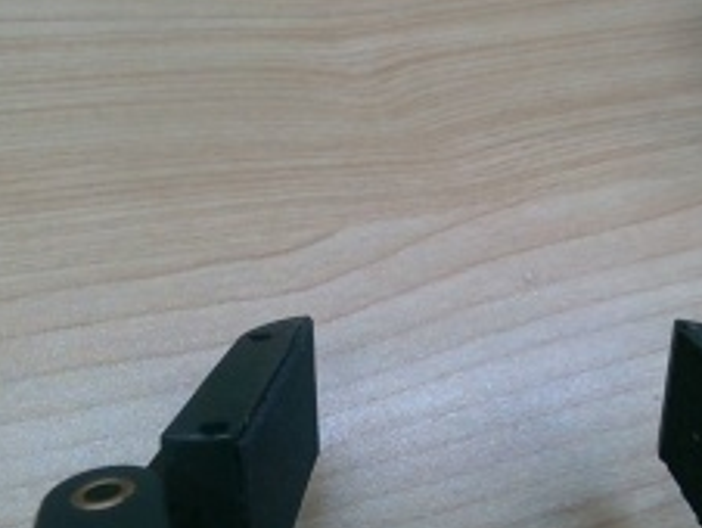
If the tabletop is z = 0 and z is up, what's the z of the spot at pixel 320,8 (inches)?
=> 0.0
